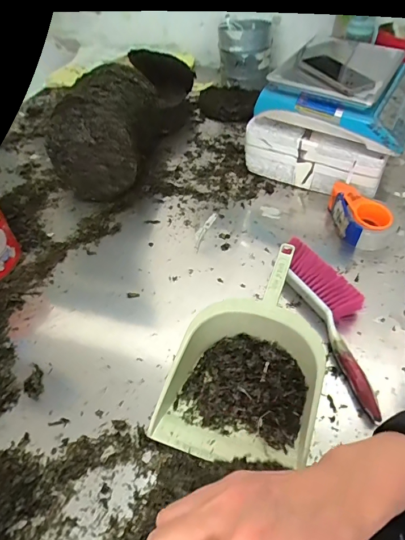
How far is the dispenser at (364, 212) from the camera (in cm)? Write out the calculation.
Edge pixels: (329, 200), (392, 234)
Real span across the view: about 15.9 cm
Span in the image = sqrt((392 - 329)^2 + (234 - 200)^2) = 72 px
Focal length: about 390 px
Depth = focal length * real span / span in the image = 390 * 15.9 / 72 = 86.1 cm
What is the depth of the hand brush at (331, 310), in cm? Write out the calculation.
Edge pixels: (290, 263), (381, 420)
Real span across the view: about 31.4 cm
Span in the image = sqrt((381 - 290)^2 + (420 - 263)^2) = 181 px
Depth = focal length * real span / span in the image = 390 * 31.4 / 181 = 67.7 cm
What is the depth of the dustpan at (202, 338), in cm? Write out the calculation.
Edge pixels: (286, 243), (286, 467)
Real span across the view: about 35.4 cm
Span in the image = 467 - 243 = 224 px
Depth = focal length * real span / span in the image = 390 * 35.4 / 224 = 61.6 cm
